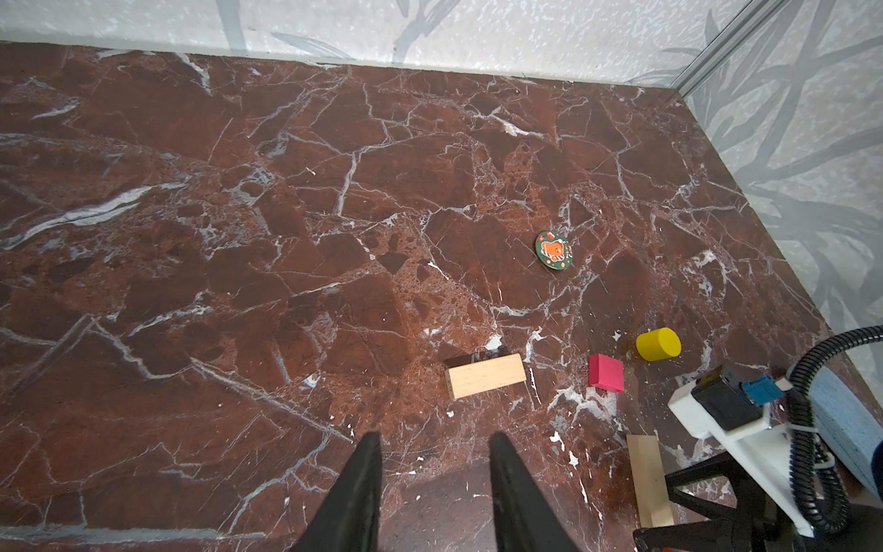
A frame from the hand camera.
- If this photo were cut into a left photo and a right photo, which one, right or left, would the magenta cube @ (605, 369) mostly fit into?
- Right
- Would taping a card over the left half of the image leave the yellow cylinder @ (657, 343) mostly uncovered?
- Yes
